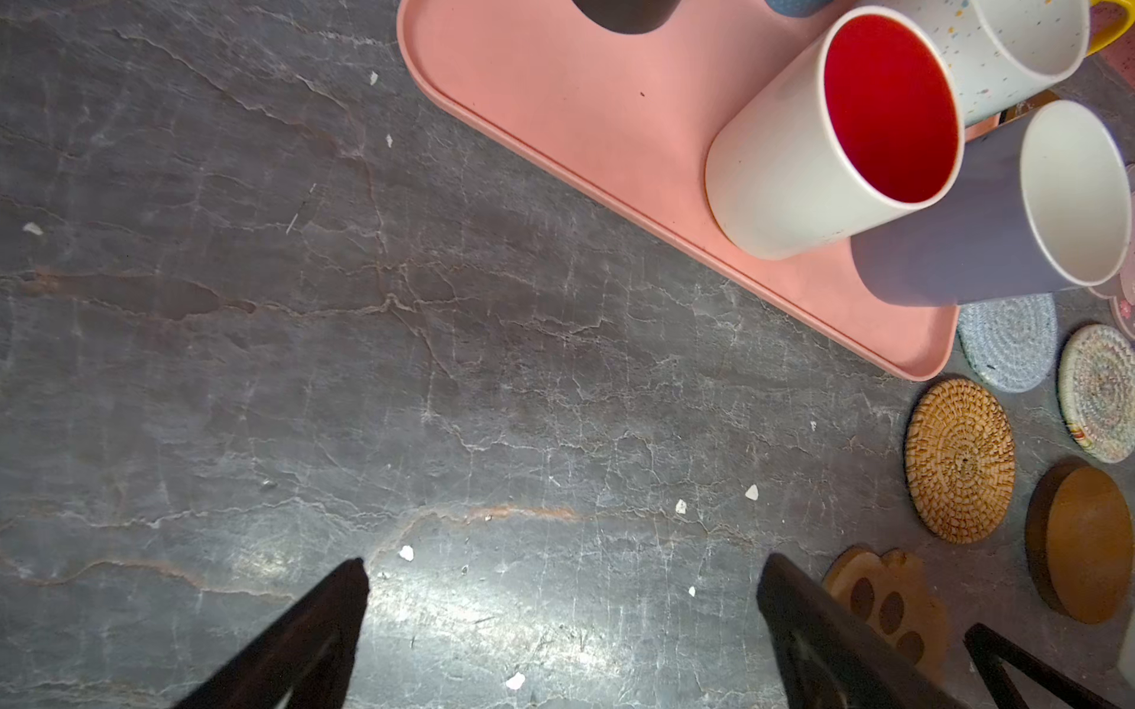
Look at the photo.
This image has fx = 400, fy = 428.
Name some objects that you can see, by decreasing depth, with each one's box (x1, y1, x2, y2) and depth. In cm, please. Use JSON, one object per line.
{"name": "light blue woven coaster", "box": [958, 294, 1058, 393], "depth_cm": 30.3}
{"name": "woven rattan coaster", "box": [905, 379, 1015, 544], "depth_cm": 28.2}
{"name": "wooden paw coaster", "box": [823, 546, 949, 684], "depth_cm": 25.4}
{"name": "pink tray", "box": [398, 0, 958, 380], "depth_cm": 22.8}
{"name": "white mug", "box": [706, 6, 964, 260], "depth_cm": 21.7}

